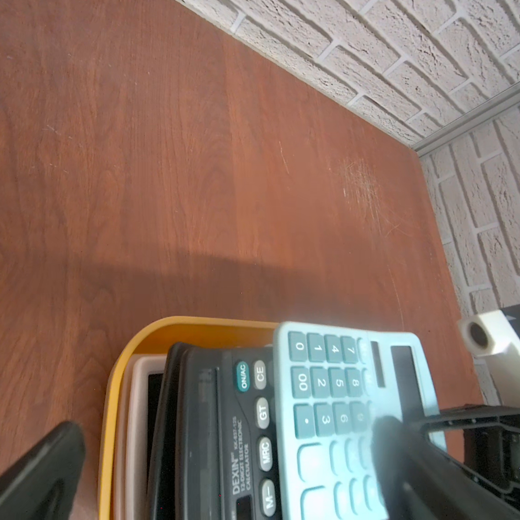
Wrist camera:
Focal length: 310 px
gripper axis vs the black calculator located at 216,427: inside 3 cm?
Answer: Nope.
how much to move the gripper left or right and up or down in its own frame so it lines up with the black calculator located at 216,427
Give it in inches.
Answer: Left by 0.3 in and down by 2.8 in.
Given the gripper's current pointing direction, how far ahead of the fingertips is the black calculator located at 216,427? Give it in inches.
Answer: 2.0 in.
